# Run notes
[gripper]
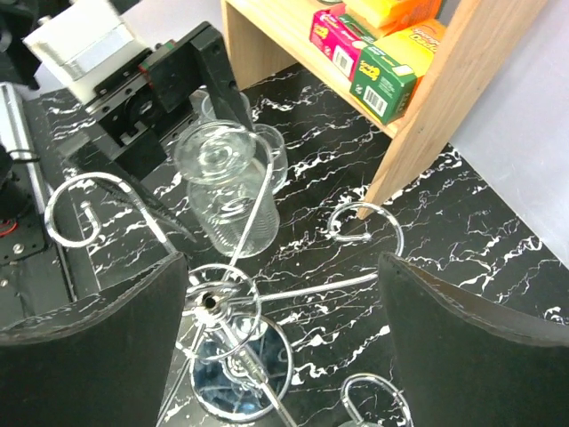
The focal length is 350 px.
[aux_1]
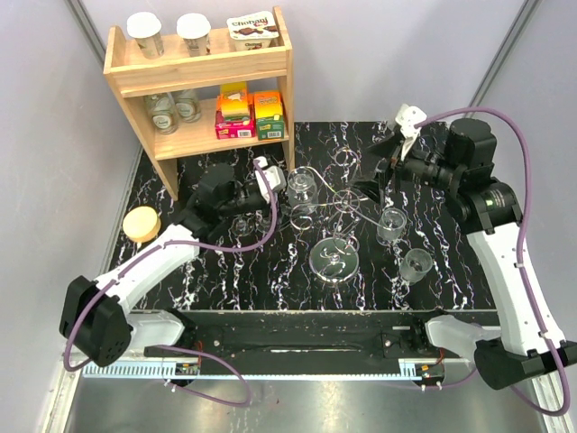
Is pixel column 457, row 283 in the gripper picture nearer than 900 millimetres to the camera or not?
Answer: Yes.
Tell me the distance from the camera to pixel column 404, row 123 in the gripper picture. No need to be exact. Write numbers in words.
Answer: Four hundred fifteen millimetres.
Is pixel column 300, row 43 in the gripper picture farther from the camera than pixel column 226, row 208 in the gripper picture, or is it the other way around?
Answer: Pixel column 300, row 43 in the gripper picture.
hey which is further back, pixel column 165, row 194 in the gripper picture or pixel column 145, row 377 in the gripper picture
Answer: Pixel column 165, row 194 in the gripper picture.
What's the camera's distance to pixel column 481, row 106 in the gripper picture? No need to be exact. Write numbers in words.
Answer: Six hundred eighteen millimetres.
